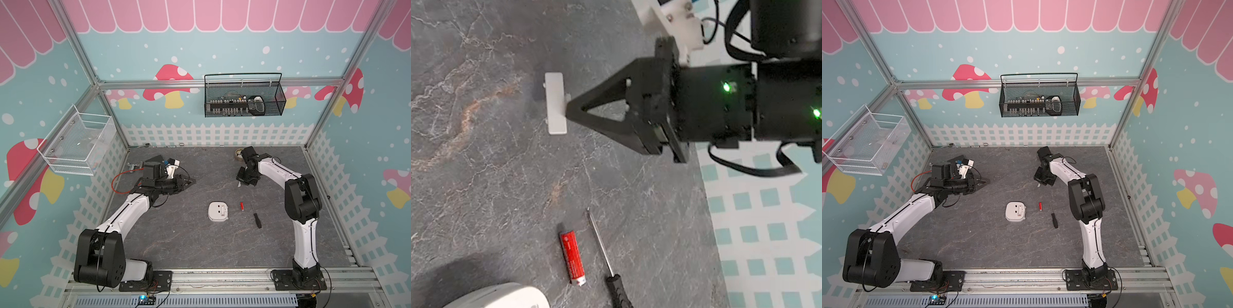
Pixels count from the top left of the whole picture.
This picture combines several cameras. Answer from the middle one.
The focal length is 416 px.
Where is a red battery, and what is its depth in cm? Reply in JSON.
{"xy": [573, 258], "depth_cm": 38.4}
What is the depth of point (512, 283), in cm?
30.0
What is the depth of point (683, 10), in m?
0.358
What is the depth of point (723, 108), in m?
0.308
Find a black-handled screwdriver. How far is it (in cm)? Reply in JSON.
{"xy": [617, 291], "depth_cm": 43.1}
